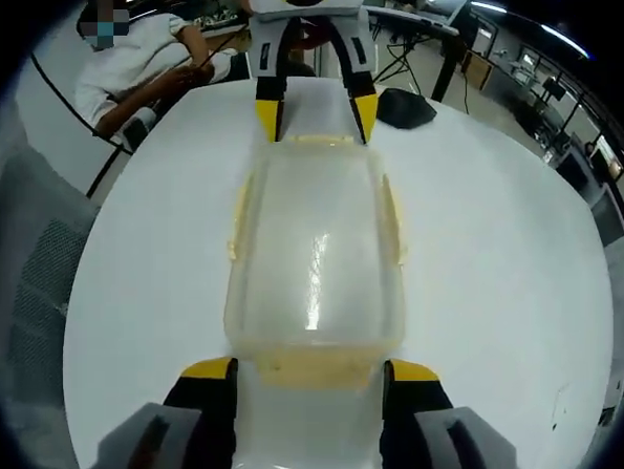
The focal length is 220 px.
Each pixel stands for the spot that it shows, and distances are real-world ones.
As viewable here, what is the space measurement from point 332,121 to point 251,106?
112 millimetres

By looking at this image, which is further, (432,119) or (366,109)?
(432,119)

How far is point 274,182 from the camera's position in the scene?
0.578ft

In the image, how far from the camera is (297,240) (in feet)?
0.498

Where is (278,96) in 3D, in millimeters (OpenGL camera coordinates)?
(-27, 119, -161)

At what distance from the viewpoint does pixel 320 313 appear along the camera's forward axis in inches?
5.07

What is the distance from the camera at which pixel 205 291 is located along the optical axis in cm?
13.7

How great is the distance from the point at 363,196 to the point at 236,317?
0.422ft

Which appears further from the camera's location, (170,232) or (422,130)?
(422,130)

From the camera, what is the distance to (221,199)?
0.570 feet

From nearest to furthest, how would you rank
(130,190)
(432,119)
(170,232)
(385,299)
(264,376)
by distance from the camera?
(264,376) → (385,299) → (170,232) → (130,190) → (432,119)

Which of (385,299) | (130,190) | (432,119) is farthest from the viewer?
(432,119)

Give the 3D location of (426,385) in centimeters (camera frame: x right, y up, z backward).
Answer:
(4.5, -5.7, -6.2)

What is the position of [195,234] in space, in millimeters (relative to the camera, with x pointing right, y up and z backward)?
(-92, 1, -158)

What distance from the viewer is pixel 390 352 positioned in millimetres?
119

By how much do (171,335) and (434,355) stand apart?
184 millimetres

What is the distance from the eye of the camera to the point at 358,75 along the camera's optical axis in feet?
0.474

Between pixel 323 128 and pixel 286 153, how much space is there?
6.2 centimetres

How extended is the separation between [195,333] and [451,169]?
28.2cm

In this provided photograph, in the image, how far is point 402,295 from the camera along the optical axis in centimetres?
13.6

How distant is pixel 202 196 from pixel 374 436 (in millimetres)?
227

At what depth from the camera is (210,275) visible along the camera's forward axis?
0.142 m

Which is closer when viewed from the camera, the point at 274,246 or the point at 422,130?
the point at 274,246
